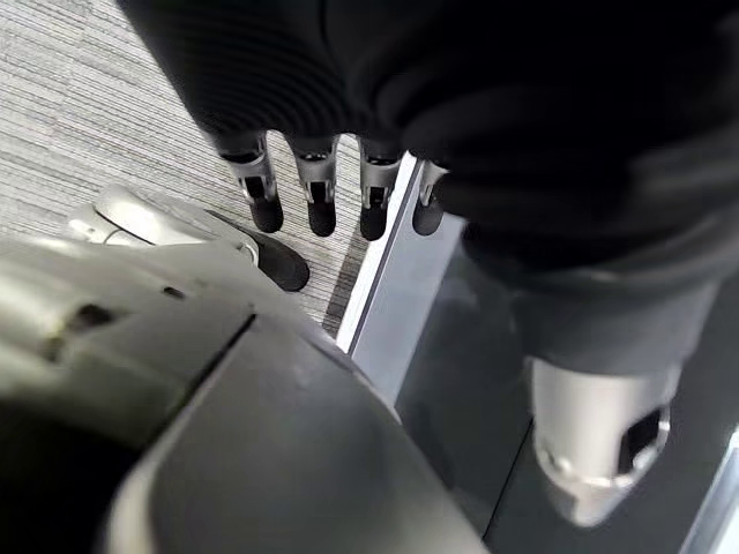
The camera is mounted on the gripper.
measured depth of the spot at pixel [417, 275] (centimetres)	42.7
lens-to-spot at pixel [352, 277] distance (centimetres)	58.8
the spot at pixel [637, 395] camera range (centimetres)	6.5
range to the spot at pixel [188, 92] (centimetres)	8.3
the spot at pixel [107, 282] z-depth (centimetres)	7.8
the spot at pixel [352, 277] → the spot at pixel [188, 92] length (centimetres)	50.5
the spot at pixel [637, 395] → the spot at pixel [583, 496] length (centimetres)	4.0
